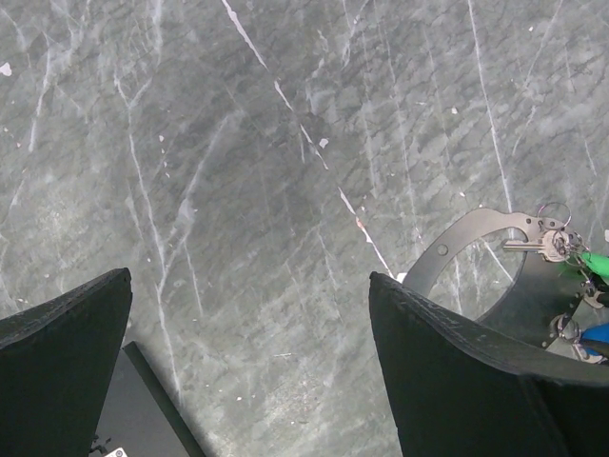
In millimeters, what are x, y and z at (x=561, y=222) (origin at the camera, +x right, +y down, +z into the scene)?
(206, -5, 350)

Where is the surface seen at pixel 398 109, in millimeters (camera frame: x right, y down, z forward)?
(75, -95, 340)

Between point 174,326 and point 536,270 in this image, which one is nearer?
point 174,326

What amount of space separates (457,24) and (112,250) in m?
0.334

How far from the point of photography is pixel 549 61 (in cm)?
36.0

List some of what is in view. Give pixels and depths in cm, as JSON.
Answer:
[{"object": "grey marble counter", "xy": [149, 143], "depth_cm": 31.2}]

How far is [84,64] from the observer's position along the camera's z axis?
0.310 metres

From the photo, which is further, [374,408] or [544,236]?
[544,236]

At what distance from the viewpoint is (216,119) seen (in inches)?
12.60

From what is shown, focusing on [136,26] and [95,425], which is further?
[136,26]

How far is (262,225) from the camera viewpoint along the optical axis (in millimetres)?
318

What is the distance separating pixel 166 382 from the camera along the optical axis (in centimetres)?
30.0

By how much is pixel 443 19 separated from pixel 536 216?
17.8cm

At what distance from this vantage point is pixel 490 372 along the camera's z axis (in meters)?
0.073

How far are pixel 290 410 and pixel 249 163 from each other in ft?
0.631

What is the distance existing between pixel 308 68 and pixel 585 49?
23.4 centimetres

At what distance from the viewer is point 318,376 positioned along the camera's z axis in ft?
1.034

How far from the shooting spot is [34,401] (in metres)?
0.082
